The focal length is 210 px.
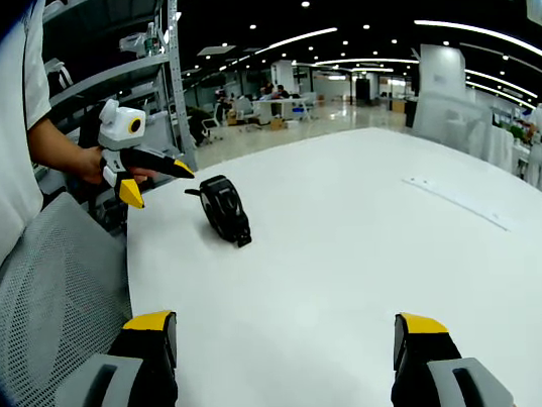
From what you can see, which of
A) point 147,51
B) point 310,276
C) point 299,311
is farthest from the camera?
point 147,51

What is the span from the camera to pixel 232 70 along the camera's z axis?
17.179ft

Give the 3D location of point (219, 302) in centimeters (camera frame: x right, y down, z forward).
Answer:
(-6.0, 11.1, 21.9)

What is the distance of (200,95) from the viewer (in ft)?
16.841

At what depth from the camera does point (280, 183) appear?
0.468m

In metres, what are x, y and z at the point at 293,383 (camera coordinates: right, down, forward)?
(0.016, 0.152, 0.133)

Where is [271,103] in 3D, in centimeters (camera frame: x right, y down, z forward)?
(-3.0, -239.0, 472.7)

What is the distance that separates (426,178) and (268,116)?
469.5 cm

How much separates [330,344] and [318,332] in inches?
0.70

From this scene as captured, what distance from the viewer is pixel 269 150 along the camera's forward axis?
702 mm

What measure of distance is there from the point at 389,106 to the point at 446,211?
5.904 metres

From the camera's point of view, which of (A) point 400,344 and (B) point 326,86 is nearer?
(A) point 400,344

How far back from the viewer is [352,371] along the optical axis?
134 mm

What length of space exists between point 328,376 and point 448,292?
6.81 inches

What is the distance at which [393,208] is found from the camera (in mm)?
335

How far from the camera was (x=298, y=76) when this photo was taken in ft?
17.283

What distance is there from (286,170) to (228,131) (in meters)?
4.552

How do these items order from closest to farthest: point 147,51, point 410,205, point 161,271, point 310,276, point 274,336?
point 274,336
point 310,276
point 161,271
point 410,205
point 147,51

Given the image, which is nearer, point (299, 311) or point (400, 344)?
point (400, 344)

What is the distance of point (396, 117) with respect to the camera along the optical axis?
4.340m

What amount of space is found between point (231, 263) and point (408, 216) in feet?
0.962

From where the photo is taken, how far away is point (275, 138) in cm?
364.1

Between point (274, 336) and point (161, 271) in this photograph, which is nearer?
point (274, 336)
